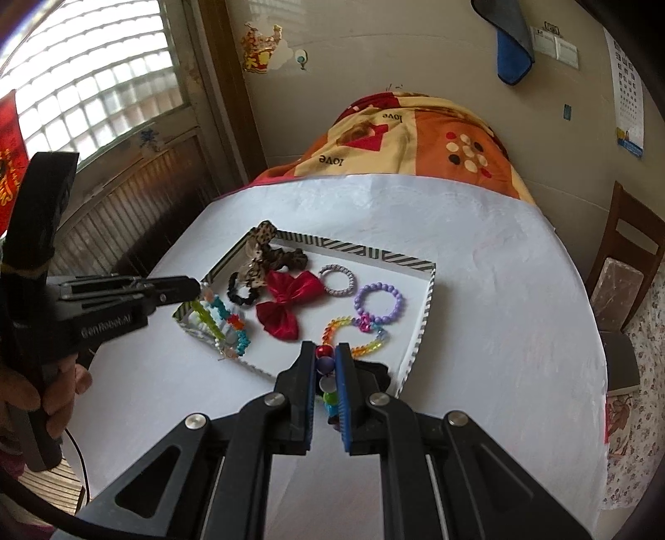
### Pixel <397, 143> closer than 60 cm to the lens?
Yes.

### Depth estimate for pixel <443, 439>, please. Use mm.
61 mm.

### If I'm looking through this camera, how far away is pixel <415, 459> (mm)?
51 mm.

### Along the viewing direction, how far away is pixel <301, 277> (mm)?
371 mm.

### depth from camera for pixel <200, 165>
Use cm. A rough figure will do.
66 cm.

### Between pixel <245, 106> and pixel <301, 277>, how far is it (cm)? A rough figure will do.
72 cm.

